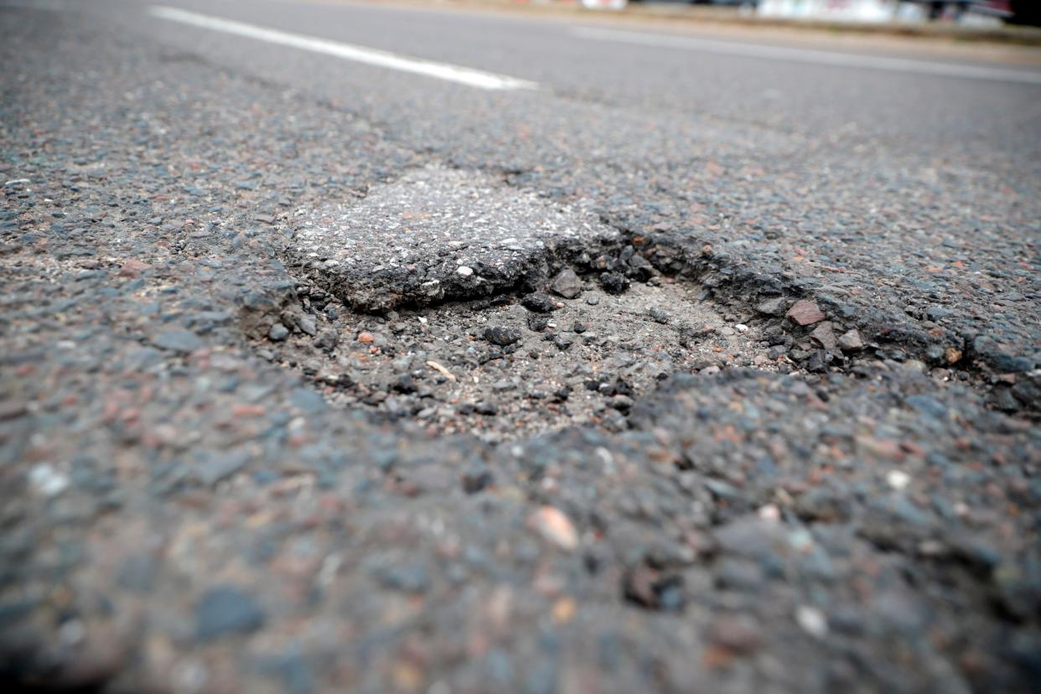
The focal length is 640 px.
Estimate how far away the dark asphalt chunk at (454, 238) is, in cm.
50.2
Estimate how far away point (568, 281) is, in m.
0.503
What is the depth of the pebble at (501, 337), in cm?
44.6
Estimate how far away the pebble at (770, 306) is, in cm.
46.8
